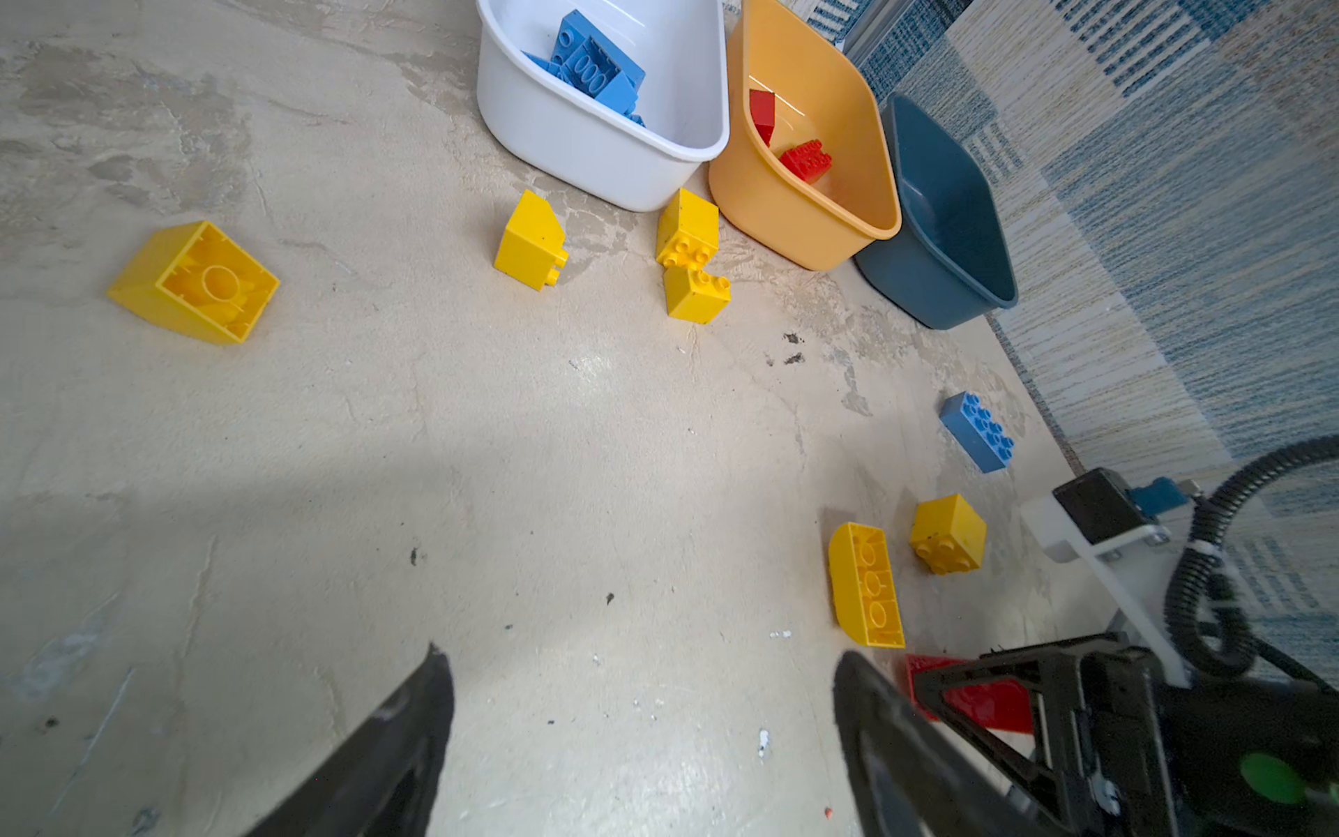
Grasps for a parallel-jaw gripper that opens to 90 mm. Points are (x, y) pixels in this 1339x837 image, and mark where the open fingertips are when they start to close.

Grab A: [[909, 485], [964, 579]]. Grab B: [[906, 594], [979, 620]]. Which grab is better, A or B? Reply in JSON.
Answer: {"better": "A", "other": "misses"}

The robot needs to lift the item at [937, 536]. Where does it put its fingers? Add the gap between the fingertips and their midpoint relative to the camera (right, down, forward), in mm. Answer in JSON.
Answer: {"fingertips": [[921, 491], [951, 586]], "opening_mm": 64, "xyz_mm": [215, 92, 345]}

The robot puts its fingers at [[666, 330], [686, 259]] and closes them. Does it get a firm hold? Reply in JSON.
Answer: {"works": false, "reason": "blocked"}

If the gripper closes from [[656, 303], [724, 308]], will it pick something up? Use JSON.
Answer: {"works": true}

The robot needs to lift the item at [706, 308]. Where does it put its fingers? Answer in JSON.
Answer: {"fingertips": [[649, 282], [729, 326]]}

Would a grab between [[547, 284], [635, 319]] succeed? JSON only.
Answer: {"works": false, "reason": "finger_hits_object"}

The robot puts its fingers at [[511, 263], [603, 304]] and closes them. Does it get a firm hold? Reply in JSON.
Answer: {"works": false, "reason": "finger_hits_object"}

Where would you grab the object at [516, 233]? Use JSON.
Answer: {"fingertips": [[485, 230], [577, 279]]}

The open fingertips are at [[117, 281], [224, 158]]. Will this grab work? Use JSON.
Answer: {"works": false, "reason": "finger_hits_object"}

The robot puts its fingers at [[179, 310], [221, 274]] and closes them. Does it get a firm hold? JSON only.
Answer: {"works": false, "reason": "too_narrow"}

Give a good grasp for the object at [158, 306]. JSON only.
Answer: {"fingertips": [[148, 342], [246, 247]]}

